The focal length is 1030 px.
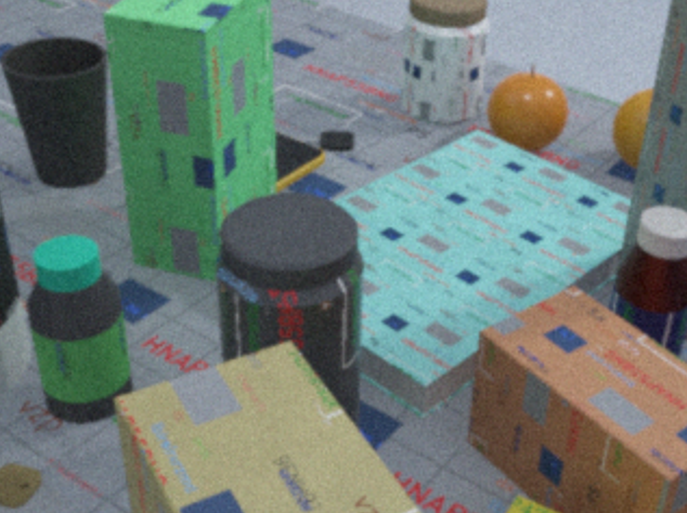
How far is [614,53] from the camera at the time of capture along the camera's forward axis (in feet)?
8.60

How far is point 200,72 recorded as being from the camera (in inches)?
22.48

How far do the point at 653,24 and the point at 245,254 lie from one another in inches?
101.67

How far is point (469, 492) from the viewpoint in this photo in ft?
1.68

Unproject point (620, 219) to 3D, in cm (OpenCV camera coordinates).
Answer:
(18.6, -2.5, 67.5)

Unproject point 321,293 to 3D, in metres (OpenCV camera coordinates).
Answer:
(-0.009, 0.016, 0.462)

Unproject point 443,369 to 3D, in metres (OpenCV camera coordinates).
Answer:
(0.054, 0.060, 0.551)

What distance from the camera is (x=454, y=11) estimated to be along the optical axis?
0.77 m

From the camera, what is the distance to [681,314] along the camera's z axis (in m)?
0.53

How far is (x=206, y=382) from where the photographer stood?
0.34 m

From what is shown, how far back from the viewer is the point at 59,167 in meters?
0.73

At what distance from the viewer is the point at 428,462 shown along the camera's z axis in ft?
1.73

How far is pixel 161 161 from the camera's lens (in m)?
0.61
